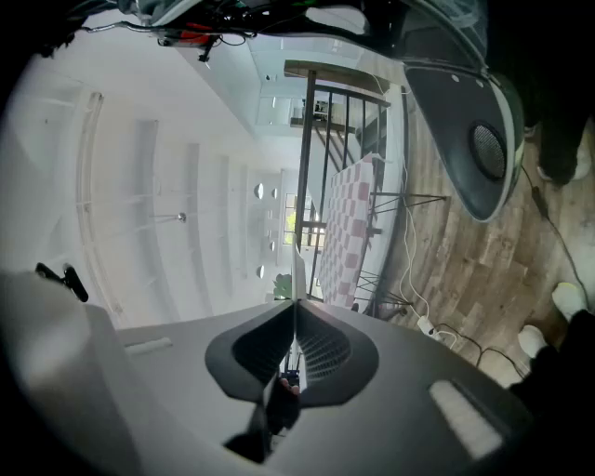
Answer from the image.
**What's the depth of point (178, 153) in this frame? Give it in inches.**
96.3

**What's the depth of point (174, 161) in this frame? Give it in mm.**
2400

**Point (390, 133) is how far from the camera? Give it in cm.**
121.2

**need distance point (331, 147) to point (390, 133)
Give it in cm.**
151.3

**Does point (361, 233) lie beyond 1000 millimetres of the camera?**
Nope

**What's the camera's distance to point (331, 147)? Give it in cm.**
253.8

